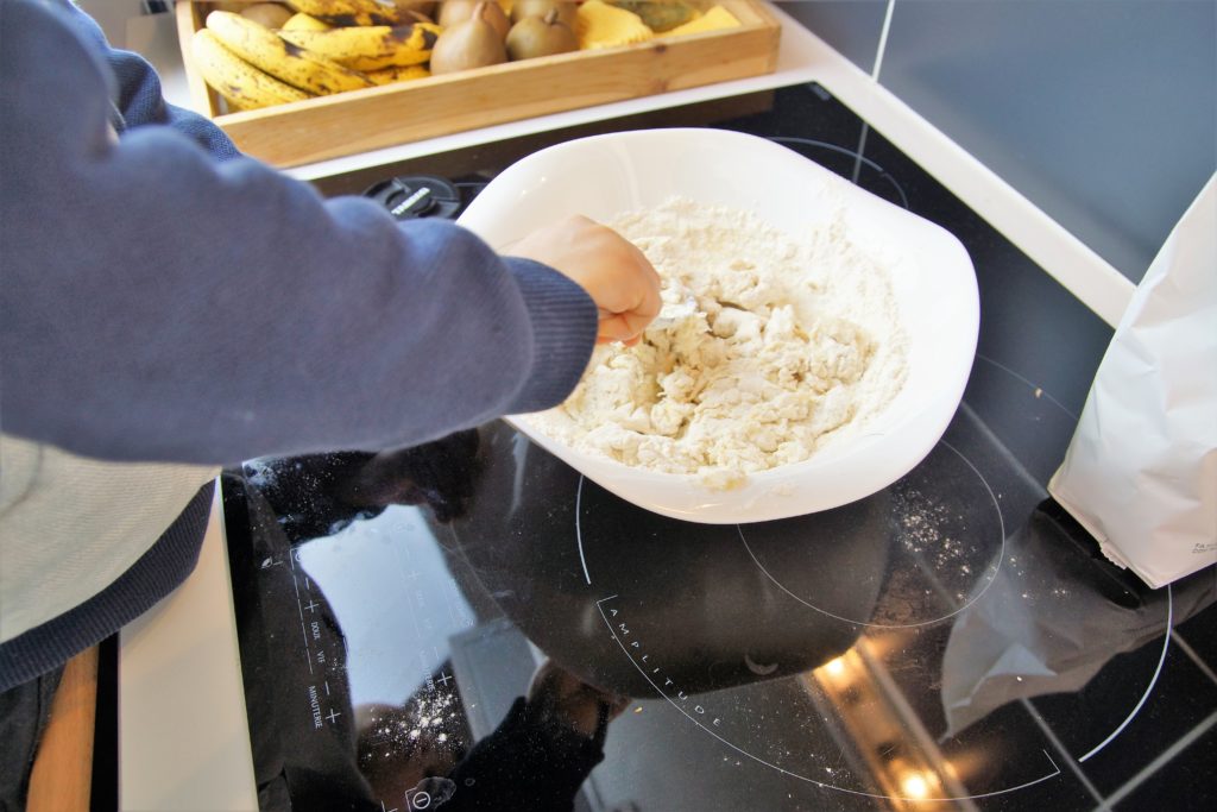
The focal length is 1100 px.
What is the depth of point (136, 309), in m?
0.435
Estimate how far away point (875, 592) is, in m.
0.609
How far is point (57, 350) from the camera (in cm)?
44.1
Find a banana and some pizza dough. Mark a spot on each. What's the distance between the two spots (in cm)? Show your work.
Banana: at (283, 56), depth ≈ 85.9 cm
Pizza dough: at (742, 348), depth ≈ 67.7 cm
Offset across the image ≈ 41.1 cm
Depth offset = 85.9 - 67.7 = 18.2 cm
Straight-line distance = √(offset across the image² + depth offset²) = √(41.1² + 18.2²) = 44.9 cm
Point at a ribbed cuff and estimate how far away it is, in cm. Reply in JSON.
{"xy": [554, 334], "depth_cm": 50.3}
